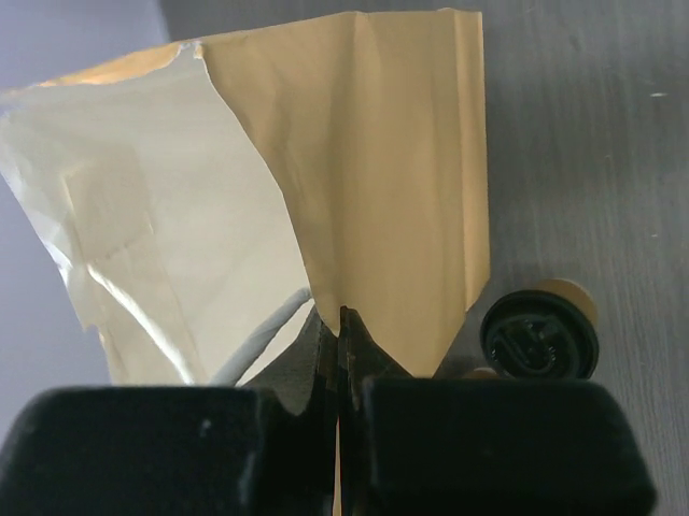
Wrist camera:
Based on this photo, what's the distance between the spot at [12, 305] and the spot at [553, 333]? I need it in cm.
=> 61.0cm
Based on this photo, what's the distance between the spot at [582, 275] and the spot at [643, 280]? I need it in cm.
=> 4.6cm
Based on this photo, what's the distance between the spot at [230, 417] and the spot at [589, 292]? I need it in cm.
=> 42.5cm
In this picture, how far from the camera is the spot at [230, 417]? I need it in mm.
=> 33mm
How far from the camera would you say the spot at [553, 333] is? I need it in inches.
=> 12.4in
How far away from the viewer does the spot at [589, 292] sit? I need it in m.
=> 0.387m
